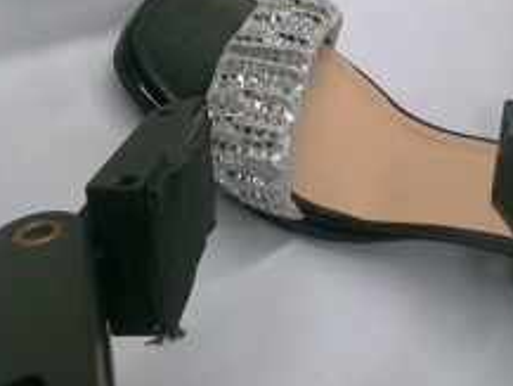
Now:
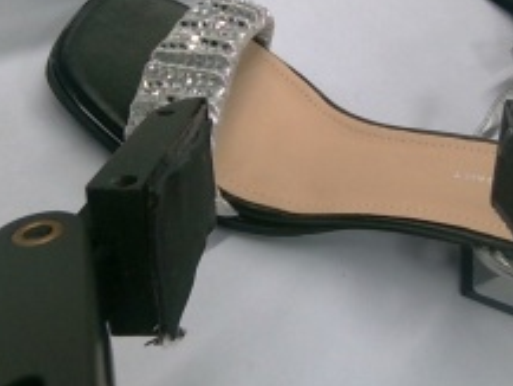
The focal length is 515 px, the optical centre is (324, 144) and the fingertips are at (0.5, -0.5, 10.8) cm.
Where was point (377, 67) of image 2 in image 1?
[439, 72]
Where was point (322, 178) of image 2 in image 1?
[393, 186]
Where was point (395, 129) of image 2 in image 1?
[464, 137]
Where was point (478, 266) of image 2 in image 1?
out of view
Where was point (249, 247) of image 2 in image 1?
[312, 252]
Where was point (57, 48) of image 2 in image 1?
[126, 36]
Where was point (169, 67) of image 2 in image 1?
[244, 60]
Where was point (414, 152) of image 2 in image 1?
[482, 162]
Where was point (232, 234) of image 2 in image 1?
[296, 238]
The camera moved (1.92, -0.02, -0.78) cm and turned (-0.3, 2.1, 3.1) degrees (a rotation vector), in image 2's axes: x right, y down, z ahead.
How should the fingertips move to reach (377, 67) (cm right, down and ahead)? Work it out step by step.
Match in image 1: (439, 72)
Lens distortion: small
With the camera's turn undone = (439, 72) rotated by (0.3, -2.1, -3.1) degrees = (415, 64)
Shift in x = 415 − 377 = 38 px
Pixels from centre = 415 − 324 = 91 px
Depth = (focal length × move right − pixels from centre × move ahead) ÷ shift = (515 × 1.92 − 91 × (-0.78)) ÷ 38 = (988.8 − (-70.98)) ÷ 38 = 1059.78 ÷ 38 = 27.9 cm
Right of the camera = (x − centre x) × depth ÷ focal length = (377 − 324) × 27.9 ÷ 515 = 2.9 cm
Down from the camera = (y − centre y) × depth ÷ focal length = (67 − 144) × 27.9 ÷ 515 = -4.2 cm
Offset = (right, down, depth) − fingertips = (2.9, -4.2, 27.9) − (0.5, -0.5, 10.8) = (2.4, -3.7, 17.1) cm
Would closing now pinch that exact spot? no
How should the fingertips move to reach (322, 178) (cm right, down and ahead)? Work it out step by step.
Match in image 1: (393, 186)
Lens distortion: small
With the camera's turn undone = (393, 186) rotated by (0.3, -2.1, -3.1) degrees = (376, 180)
Shift in x = 376 − 322 = 54 px
Pixels from centre = 376 − 324 = 52 px
Depth = (focal length × move right − pixels from centre × move ahead) ÷ shift = (515 × 1.92 − 52 × (-0.78)) ÷ 54 = (988.8 − (-40.56)) ÷ 54 = 1029.36 ÷ 54 = 19.1 cm
Right of the camera = (x − centre x) × depth ÷ focal length = (322 − 324) × 19.1 ÷ 515 = -0.1 cm
Down from the camera = (y − centre y) × depth ÷ focal length = (178 − 144) × 19.1 ÷ 515 = 1.3 cm
Offset = (right, down, depth) − fingertips = (-0.1, 1.3, 19.1) − (0.5, -0.5, 10.8) = (-0.6, 1.8, 8.3) cm
Would closing now pinch that exact spot? no
